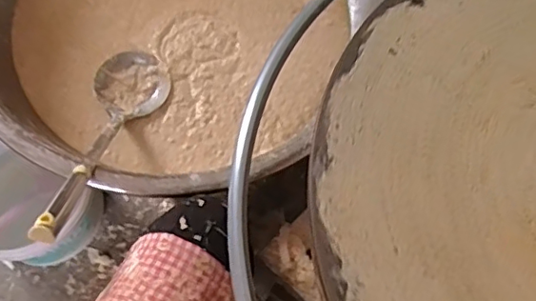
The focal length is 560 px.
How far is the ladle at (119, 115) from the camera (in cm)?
70.1
